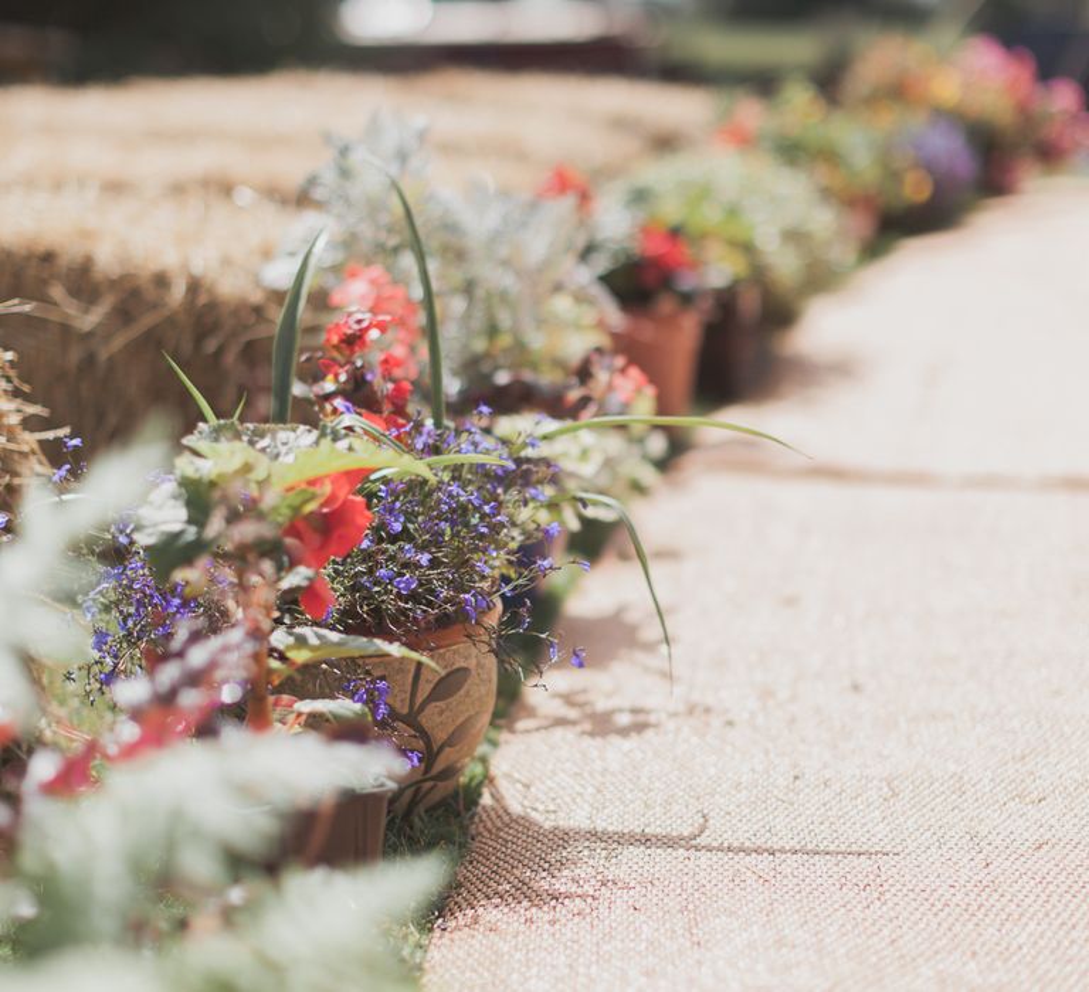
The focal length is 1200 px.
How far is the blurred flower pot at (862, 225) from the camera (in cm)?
744.9
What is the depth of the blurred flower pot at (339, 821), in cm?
158.8
